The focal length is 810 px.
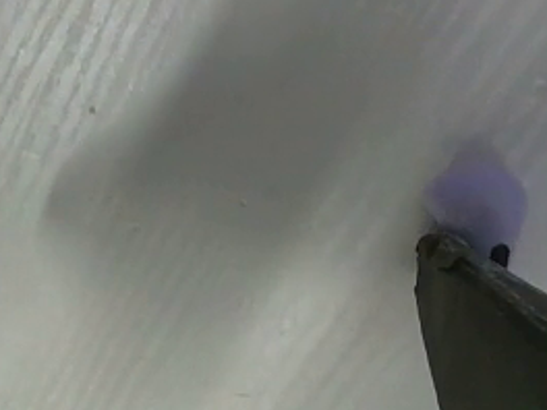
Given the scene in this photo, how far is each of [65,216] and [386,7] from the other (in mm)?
75

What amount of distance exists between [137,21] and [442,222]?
0.220 feet

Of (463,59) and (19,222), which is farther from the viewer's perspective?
(19,222)

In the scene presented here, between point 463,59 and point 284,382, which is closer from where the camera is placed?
point 463,59

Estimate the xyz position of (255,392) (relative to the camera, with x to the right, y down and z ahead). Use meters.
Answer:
(-0.004, 0.039, 0.172)

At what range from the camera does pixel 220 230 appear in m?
0.159

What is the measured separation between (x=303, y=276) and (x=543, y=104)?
0.179 ft

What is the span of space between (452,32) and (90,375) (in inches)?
4.11

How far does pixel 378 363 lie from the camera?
0.165 meters

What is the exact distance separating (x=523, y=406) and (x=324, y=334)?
64 millimetres

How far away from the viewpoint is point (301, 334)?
6.49 inches

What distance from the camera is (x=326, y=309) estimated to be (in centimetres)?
16.2

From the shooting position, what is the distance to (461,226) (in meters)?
0.151

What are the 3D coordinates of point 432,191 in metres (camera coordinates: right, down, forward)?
(0.029, -0.003, 0.150)

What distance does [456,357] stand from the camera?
12.9 cm

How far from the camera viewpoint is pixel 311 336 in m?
0.165

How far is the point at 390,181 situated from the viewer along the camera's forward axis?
0.492 feet

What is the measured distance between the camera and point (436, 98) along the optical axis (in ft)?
0.470

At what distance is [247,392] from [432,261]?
5.3 cm

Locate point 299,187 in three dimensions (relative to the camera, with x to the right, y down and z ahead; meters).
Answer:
(0.005, -0.003, 0.153)
